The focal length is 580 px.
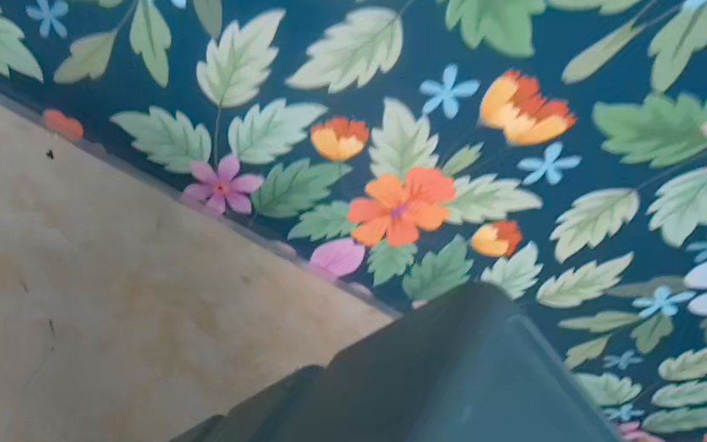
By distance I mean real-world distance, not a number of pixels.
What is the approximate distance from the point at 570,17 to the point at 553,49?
0.058 ft

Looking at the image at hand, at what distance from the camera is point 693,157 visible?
483mm

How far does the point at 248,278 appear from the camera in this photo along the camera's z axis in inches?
18.27

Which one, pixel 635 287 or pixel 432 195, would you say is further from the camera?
pixel 635 287

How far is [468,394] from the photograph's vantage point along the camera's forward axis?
17.3cm

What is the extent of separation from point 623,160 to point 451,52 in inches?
5.90

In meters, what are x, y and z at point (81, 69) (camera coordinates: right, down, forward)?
(-0.188, -0.102, 0.388)

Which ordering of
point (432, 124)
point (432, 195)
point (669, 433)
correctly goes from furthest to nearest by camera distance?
1. point (669, 433)
2. point (432, 195)
3. point (432, 124)

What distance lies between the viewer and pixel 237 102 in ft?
1.374

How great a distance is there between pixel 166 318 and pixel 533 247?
0.303 metres

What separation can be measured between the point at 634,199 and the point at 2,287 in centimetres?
44.6

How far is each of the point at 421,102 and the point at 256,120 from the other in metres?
0.108

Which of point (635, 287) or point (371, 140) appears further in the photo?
point (635, 287)

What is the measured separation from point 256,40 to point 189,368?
8.11 inches

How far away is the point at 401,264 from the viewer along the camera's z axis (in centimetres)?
53.8

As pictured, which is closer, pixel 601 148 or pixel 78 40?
pixel 78 40

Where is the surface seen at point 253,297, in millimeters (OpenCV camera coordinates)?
(-79, 56, 460)

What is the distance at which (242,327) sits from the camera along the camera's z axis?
0.435 metres

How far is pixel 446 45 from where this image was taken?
0.408m

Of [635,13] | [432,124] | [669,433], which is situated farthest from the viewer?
[669,433]

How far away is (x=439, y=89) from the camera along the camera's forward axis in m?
0.428

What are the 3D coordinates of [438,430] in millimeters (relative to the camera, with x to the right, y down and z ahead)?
(22, 52, 161)

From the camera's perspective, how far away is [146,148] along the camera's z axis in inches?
17.10
